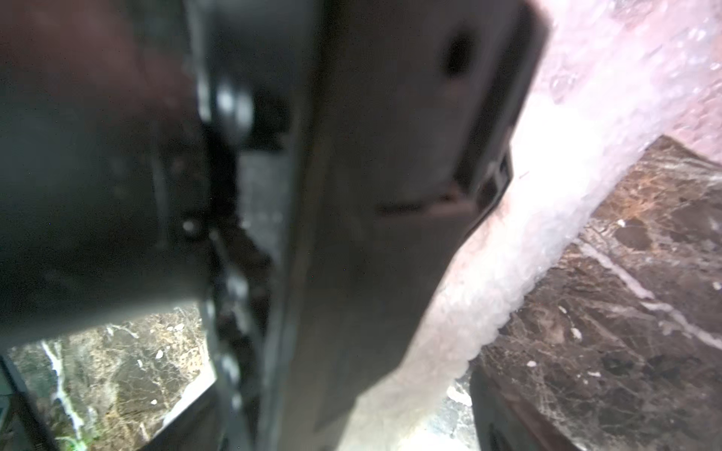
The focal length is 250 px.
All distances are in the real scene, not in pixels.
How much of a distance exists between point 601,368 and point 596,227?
0.229 feet

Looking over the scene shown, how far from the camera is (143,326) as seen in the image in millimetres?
249

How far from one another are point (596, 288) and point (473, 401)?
0.339 ft

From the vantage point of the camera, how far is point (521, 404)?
69 millimetres

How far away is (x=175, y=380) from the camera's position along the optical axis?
226mm

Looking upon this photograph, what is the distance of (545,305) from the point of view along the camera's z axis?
144mm

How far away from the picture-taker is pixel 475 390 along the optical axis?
0.295 ft

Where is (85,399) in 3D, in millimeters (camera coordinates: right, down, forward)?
(-281, 162, 260)

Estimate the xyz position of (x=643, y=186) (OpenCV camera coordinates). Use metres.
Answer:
(0.157, -0.023, 0.138)

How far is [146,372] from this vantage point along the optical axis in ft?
0.781

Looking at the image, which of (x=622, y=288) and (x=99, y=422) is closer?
(x=622, y=288)

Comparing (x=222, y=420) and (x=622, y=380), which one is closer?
(x=222, y=420)

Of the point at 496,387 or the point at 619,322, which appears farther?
the point at 619,322

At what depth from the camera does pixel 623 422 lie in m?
0.124

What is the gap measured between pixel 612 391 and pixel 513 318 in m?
0.051

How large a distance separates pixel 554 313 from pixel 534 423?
0.103 metres

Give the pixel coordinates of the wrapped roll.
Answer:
[548, 203]

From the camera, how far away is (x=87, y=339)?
0.272m
